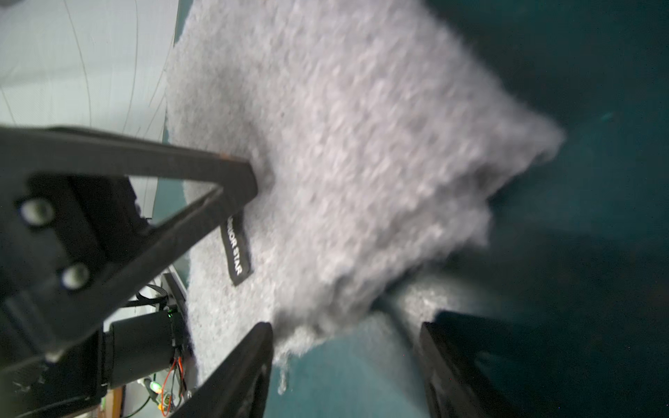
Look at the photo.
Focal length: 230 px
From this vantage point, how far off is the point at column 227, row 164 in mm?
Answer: 89
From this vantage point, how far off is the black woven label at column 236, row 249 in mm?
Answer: 130
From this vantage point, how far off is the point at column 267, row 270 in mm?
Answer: 116
